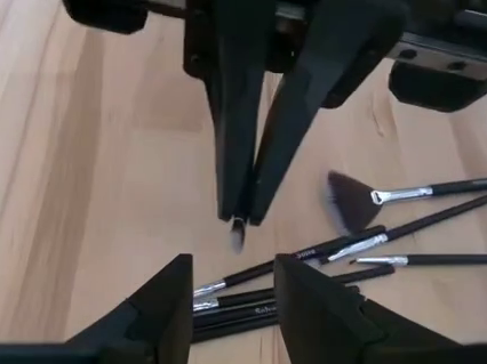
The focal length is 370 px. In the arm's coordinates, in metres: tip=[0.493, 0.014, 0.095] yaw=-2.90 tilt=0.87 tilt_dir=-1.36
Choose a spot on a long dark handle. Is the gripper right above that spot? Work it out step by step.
Long dark handle: pixel (479, 184)
Going straight down, the gripper lands at: (214, 336)
Error right in the image ≈ 0.174 m
Error up in the image ≈ 0.097 m
Image right, in the arm's axes = (cos(yaw), sin(yaw)) = (cos(-2.90), sin(-2.90)) = (-0.971, -0.239)
Image up, in the arm's axes = (-sin(yaw), cos(yaw)) = (0.239, -0.971)
Move = error right * image right + error up * image up = 0.174 * (-0.971, -0.239) + 0.097 * (0.239, -0.971) = (-0.146, -0.136) m
Goal = tip + move = (0.493, 0.014) + (-0.146, -0.136) = (0.347, -0.122) m
Length of the move = sqrt((-0.146)^2 + (-0.136)^2) = 0.200 m
Lined up (within 0.02 m)? 0.200 >= 0.02, so no
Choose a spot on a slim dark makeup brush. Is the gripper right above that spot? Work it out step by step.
Slim dark makeup brush: pixel (357, 201)
Going straight down, the gripper lands at: (214, 336)
Error right in the image ≈ 0.089 m
Error up in the image ≈ 0.081 m
Image right, in the arm's axes = (cos(yaw), sin(yaw)) = (cos(-2.90), sin(-2.90)) = (-0.971, -0.239)
Image up, in the arm's axes = (-sin(yaw), cos(yaw)) = (0.239, -0.971)
Move = error right * image right + error up * image up = 0.089 * (-0.971, -0.239) + 0.081 * (0.239, -0.971) = (-0.067, -0.100) m
Goal = tip + move = (0.493, 0.014) + (-0.067, -0.100) = (0.426, -0.086) m
Length of the move = sqrt((-0.067)^2 + (-0.100)^2) = 0.120 m
Lined up (within 0.02 m)? 0.120 >= 0.02, so no
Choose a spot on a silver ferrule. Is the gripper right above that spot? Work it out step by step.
Silver ferrule: pixel (383, 197)
Going straight down, the gripper lands at: (214, 336)
Error right in the image ≈ 0.106 m
Error up in the image ≈ 0.084 m
Image right, in the arm's axes = (cos(yaw), sin(yaw)) = (cos(-2.90), sin(-2.90)) = (-0.971, -0.239)
Image up, in the arm's axes = (-sin(yaw), cos(yaw)) = (0.239, -0.971)
Move = error right * image right + error up * image up = 0.106 * (-0.971, -0.239) + 0.084 * (0.239, -0.971) = (-0.083, -0.107) m
Goal = tip + move = (0.493, 0.014) + (-0.083, -0.107) = (0.410, -0.093) m
Length of the move = sqrt((-0.083)^2 + (-0.107)^2) = 0.135 m
Lined up (within 0.02 m)? 0.135 >= 0.02, so no
